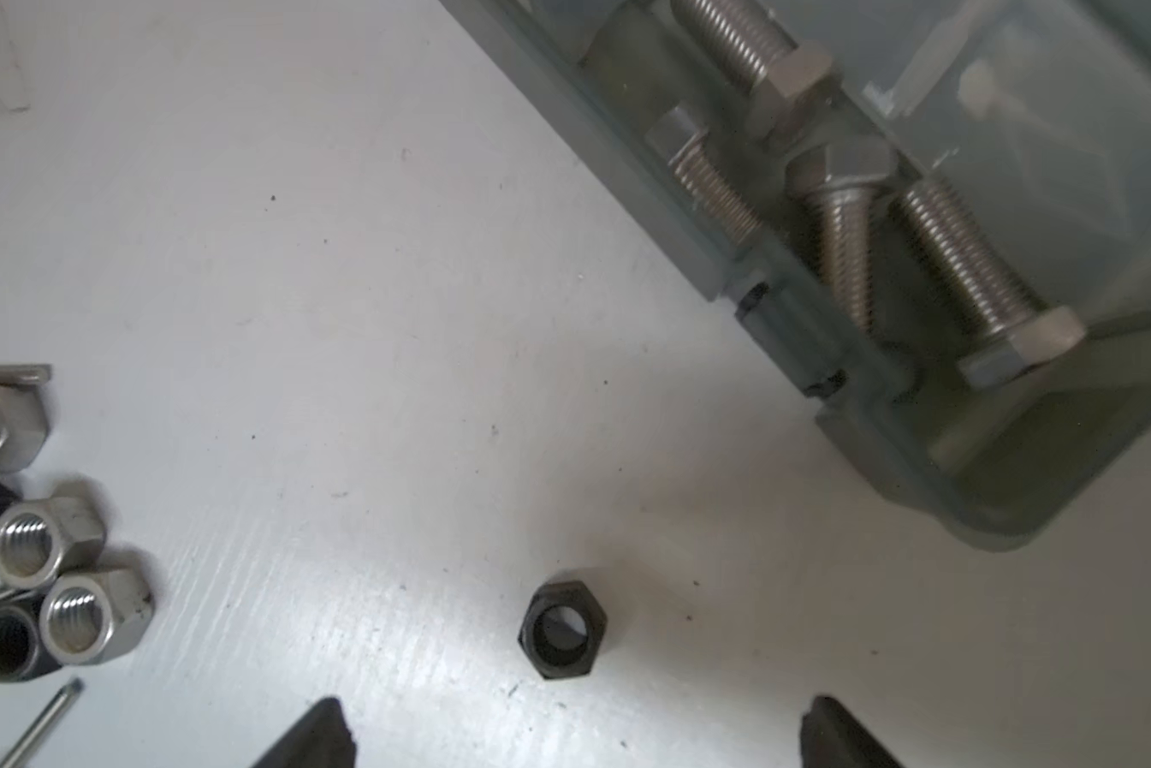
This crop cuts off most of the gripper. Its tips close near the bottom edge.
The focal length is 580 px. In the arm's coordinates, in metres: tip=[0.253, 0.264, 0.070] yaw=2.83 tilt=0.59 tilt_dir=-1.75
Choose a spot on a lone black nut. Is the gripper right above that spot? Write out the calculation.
Lone black nut: at (567, 632)
Where the gripper would land: (589, 637)
Gap right in the image: about -0.006 m
Gap up in the image: about -0.001 m
Image right, in the arm's axes = (cos(yaw), sin(yaw)) = (cos(2.83), sin(2.83)) = (-0.952, 0.307)
Image up, in the arm's axes = (-sin(yaw), cos(yaw)) = (-0.307, -0.952)
Move = gap right * image right + gap up * image up = -0.006 * (-0.952, 0.307) + (-0.001) * (-0.307, -0.952) = (0.006, -0.001) m
New position = tip + move = (0.253, 0.264) + (0.006, -0.001) = (0.259, 0.263) m
Length of the move = sqrt(0.006^2 + (-0.001)^2) = 0.006 m
Lined up (within 0.02 m)? 0.006 < 0.02, so yes
